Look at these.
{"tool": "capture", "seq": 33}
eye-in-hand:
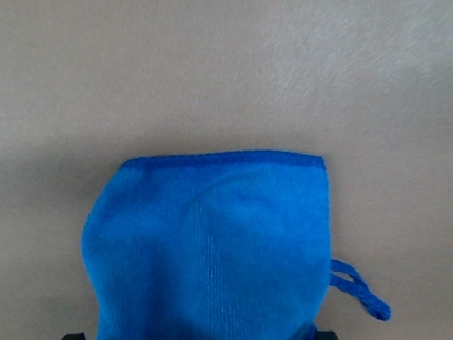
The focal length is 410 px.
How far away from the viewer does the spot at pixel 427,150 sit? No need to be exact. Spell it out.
seventeen centimetres
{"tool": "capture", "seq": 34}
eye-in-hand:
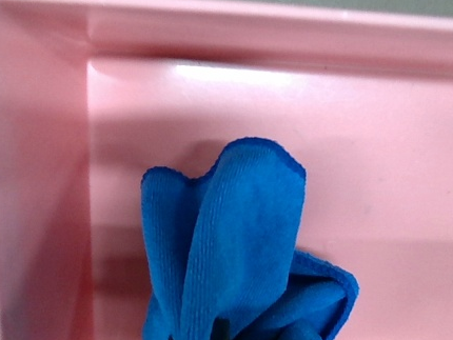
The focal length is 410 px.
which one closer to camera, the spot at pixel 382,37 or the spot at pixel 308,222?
the spot at pixel 382,37
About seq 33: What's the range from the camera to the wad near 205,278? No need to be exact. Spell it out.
fifteen centimetres
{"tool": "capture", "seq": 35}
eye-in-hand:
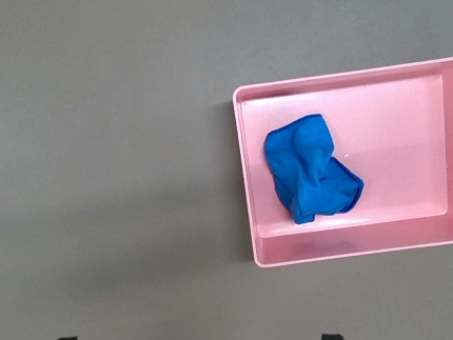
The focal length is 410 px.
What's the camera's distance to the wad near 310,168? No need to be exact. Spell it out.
fifty-six centimetres
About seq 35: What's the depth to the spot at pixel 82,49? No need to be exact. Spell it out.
sixty-one centimetres
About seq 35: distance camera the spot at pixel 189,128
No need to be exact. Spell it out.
sixty-two centimetres
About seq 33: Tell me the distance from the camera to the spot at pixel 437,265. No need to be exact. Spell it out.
seventeen centimetres
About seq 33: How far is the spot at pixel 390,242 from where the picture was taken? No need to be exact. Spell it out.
seventeen centimetres
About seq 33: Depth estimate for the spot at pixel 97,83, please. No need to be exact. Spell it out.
seventeen centimetres
